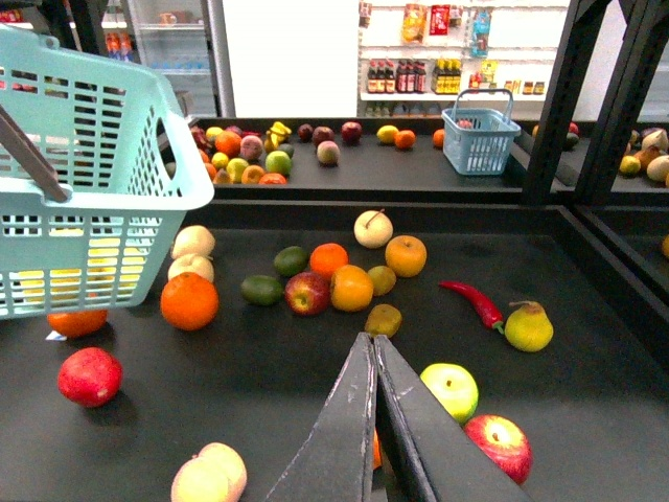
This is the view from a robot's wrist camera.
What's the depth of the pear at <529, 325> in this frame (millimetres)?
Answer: 682
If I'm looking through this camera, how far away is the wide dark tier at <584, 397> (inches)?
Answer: 24.6
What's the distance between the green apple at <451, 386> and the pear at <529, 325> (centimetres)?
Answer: 21.3
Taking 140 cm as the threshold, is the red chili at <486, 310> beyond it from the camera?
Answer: No.
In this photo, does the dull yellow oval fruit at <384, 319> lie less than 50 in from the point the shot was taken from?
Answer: Yes.
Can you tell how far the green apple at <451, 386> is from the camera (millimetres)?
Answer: 560
